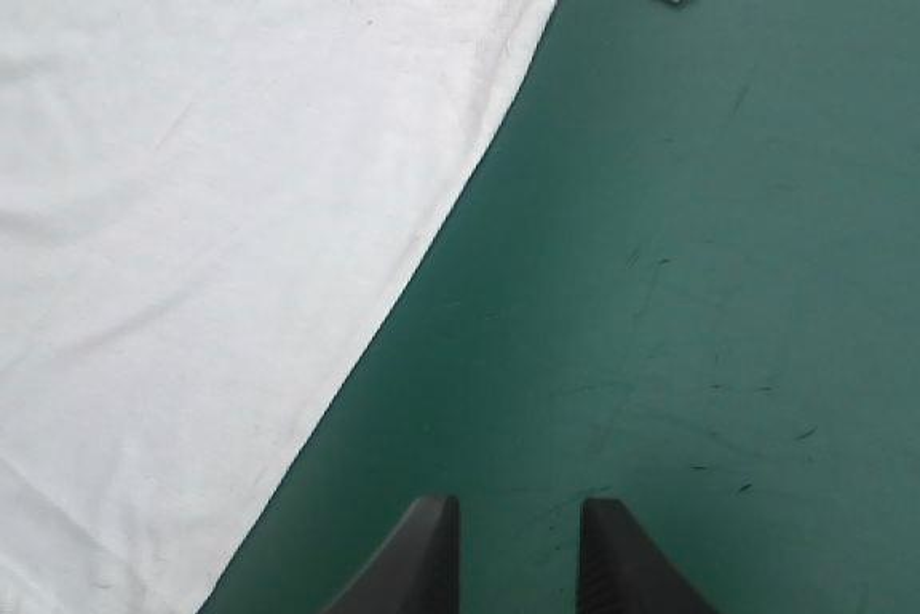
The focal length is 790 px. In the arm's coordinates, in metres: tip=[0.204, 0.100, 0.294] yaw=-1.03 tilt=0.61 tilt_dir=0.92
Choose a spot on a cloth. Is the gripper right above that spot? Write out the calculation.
Cloth: pixel (232, 175)
Going straight down, the gripper lands at: (638, 528)
Error right in the image ≈ -0.202 m
Error up in the image ≈ 0.171 m
Image right, in the arm's axes = (cos(yaw), sin(yaw)) = (cos(-1.03), sin(-1.03)) = (0.515, -0.857)
Image up, in the arm's axes = (-sin(yaw), cos(yaw)) = (0.857, 0.515)
Move = error right * image right + error up * image up = -0.202 * (0.515, -0.857) + 0.171 * (0.857, 0.515) = (0.043, 0.261) m
New position = tip + move = (0.204, 0.100) + (0.043, 0.261) = (0.247, 0.361) m
Distance to move = sqrt(0.043^2 + 0.261^2) = 0.265 m
Lined up (within 0.02 m)? 0.265 >= 0.02, so no
